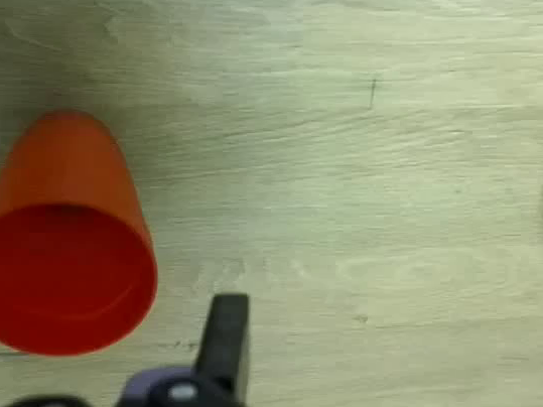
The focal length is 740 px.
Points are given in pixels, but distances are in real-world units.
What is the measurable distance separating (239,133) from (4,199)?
0.167 m

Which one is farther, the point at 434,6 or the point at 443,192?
the point at 443,192

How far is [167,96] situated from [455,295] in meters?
0.257

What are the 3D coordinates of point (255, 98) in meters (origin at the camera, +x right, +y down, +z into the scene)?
(-0.009, -0.060, 0.433)

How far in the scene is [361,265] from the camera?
504 mm

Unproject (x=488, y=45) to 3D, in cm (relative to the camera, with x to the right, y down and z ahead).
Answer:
(12.9, -9.4, 44.7)

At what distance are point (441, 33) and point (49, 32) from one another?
8.60 inches

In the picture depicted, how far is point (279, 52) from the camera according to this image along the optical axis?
0.424 metres

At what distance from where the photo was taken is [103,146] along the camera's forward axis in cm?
38.1

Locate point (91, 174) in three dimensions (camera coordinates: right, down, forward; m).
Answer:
(-0.079, -0.012, 0.330)

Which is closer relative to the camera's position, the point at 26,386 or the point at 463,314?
the point at 26,386

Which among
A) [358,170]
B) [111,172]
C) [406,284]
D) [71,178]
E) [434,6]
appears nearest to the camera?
[71,178]

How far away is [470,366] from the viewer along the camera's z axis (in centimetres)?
57.2

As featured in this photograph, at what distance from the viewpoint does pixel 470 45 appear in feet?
1.458

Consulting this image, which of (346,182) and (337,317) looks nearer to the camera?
(346,182)

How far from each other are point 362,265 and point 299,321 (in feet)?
0.197

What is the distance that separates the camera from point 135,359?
50.3cm

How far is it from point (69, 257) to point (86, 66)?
12.0 cm

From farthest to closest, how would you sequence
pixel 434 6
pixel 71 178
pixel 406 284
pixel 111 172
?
pixel 406 284 > pixel 434 6 > pixel 111 172 > pixel 71 178

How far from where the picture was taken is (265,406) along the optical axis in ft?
1.796

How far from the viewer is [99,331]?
1.074 feet

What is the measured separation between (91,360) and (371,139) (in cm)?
23.7

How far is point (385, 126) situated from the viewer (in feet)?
1.502
